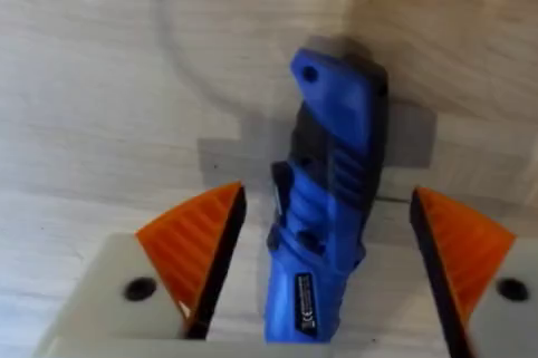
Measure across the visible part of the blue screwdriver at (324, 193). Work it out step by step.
Real span ~ 5.2 cm
Opposite edges: (274, 184), (373, 202)
Span in the image = sqrt((373 - 274)**2 + (202 - 184)**2) = 101 px
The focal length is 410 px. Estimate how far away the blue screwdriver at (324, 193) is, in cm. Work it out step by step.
Distance from the camera = focal length * real span / span in the image = 410 * 5.2 / 101 = 21.1 cm
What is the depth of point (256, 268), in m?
0.276
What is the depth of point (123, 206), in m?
0.247
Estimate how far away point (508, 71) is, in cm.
21.1
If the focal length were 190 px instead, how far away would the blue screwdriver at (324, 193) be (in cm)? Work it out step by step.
Distance from the camera = focal length * real span / span in the image = 190 * 5.2 / 101 = 9.8 cm
